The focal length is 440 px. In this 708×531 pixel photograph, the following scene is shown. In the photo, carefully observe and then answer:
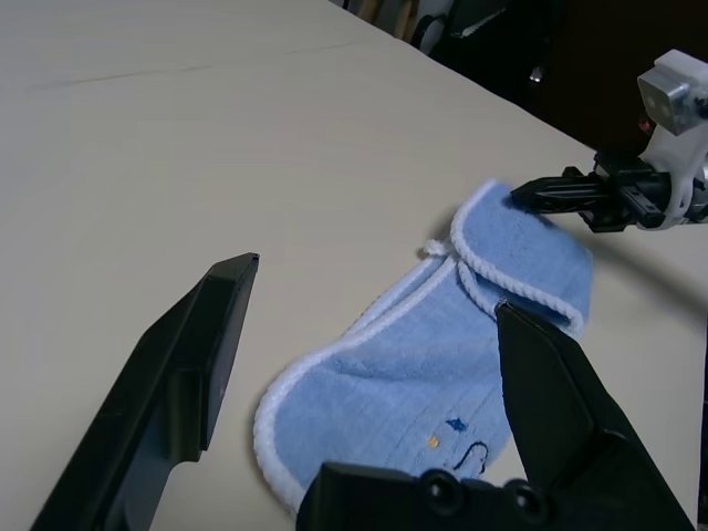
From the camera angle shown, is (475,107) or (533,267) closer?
(533,267)

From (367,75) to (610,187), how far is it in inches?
11.74

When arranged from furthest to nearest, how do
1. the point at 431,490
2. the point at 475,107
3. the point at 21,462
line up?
1. the point at 475,107
2. the point at 21,462
3. the point at 431,490

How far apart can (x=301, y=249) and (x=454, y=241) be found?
0.371 ft

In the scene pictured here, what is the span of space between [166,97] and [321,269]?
0.737 feet

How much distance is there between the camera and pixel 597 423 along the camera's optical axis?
80 millimetres

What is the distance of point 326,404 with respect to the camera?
211 mm

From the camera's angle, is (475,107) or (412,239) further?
(475,107)

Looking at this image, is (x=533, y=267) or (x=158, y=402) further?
(x=533, y=267)

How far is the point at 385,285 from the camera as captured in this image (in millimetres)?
294

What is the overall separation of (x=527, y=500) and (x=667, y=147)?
380 millimetres

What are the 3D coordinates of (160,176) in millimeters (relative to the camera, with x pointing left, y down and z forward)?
(136, -65, 307)

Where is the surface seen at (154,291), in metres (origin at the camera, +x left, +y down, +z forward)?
(0.111, 0.013, 0.241)

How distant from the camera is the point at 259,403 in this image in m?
0.216

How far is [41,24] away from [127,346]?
37.6cm

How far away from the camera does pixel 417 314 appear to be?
0.269 meters

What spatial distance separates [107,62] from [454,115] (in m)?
0.360

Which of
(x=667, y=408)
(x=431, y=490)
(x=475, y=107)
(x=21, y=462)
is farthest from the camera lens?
(x=475, y=107)

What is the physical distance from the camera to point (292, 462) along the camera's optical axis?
18.8 cm

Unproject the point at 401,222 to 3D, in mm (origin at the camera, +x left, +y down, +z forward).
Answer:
(-37, -36, 346)

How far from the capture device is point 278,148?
37.1cm

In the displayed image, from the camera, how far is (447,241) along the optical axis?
0.336 metres

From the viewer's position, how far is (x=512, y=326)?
114mm
